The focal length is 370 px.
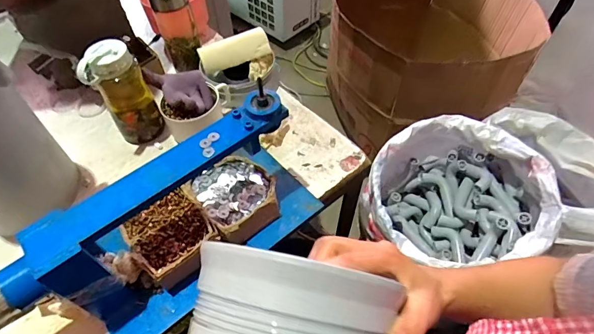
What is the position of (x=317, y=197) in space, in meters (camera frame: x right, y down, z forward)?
(0.035, 0.051, 0.632)

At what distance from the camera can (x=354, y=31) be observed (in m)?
1.12

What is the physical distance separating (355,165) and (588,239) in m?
0.67

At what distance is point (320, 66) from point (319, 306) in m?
1.77

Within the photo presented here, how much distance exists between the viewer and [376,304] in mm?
256

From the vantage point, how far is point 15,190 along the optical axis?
53.8 cm

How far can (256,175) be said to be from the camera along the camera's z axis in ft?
1.98

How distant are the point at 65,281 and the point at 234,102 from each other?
1.479ft

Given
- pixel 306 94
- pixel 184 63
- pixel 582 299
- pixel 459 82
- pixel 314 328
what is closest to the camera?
pixel 314 328

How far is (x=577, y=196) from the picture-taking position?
104.8 centimetres

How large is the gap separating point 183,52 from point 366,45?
0.54 meters

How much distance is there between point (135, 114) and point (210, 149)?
284 millimetres

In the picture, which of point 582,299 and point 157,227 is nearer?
point 582,299

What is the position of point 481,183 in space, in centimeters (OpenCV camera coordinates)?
(41.2, 3.6, 84.5)

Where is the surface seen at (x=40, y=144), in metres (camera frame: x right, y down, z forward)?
(-0.400, -0.035, 0.564)

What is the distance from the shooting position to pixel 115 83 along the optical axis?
62.2cm

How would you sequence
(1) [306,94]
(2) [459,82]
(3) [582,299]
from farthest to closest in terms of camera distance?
(1) [306,94] → (2) [459,82] → (3) [582,299]

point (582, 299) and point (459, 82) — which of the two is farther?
point (459, 82)

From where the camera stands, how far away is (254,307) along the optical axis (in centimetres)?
24.1

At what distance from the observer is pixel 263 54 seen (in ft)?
2.51

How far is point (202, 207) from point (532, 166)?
66.0 centimetres

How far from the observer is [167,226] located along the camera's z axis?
0.54 meters

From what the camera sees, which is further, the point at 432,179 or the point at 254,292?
the point at 432,179
